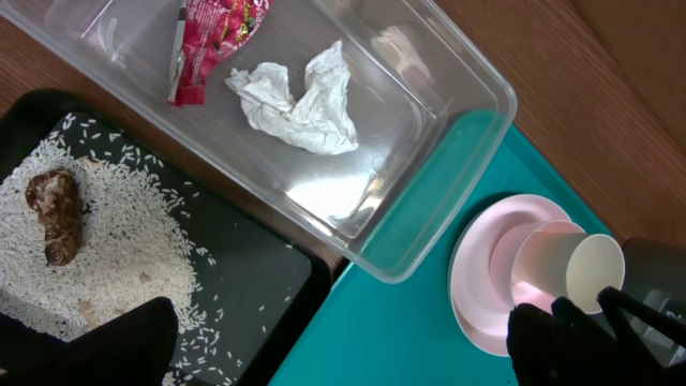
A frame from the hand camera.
the black tray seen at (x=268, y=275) fingertip range (inches) = 10
sideways offset of the red wrapper from fingertips (inches) = left: 4
fingers to the red wrapper forward along the tool axis (inches) = 9
wrist image vertical delta from the gripper's centerline to the red wrapper (inches) = up: 3
